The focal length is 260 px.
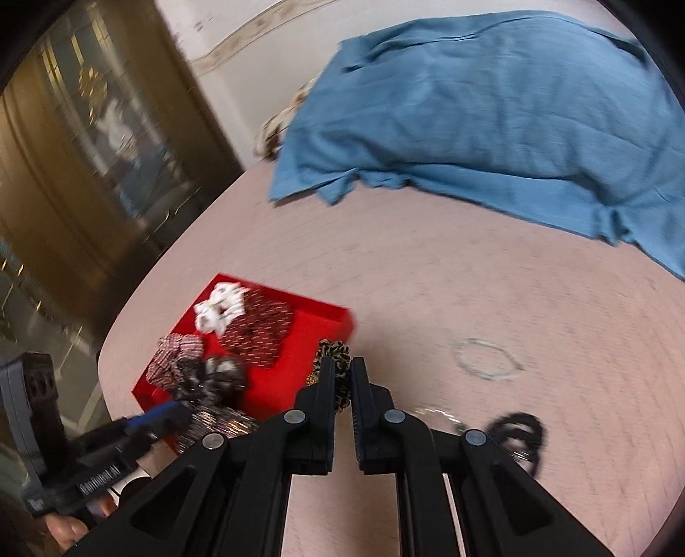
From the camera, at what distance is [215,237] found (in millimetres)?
553

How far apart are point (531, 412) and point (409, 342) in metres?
0.149

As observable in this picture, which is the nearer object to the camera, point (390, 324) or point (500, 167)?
point (390, 324)

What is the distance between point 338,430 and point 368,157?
1.553 ft

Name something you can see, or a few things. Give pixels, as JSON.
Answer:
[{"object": "thin clear ring", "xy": [488, 358]}, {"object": "leopard-print scrunchie", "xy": [332, 349]}]

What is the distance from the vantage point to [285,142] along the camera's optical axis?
0.563 m

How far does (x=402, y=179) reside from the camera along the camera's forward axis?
45.6 cm

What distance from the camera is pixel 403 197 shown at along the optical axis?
43.4cm

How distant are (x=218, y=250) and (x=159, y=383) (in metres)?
0.307

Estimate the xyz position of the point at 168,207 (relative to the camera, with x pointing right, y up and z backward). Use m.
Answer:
(-0.702, 0.363, -0.875)

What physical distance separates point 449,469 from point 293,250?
0.394 metres

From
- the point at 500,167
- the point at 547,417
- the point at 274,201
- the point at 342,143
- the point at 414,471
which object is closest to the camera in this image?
the point at 414,471

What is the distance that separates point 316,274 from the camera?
37.0 cm

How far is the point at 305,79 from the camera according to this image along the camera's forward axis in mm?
681

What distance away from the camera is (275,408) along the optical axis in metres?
0.253

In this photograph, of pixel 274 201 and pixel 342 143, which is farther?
pixel 274 201

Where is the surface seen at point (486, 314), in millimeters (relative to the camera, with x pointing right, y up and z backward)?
(162, -21, -253)

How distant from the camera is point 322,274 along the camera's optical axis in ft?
1.203
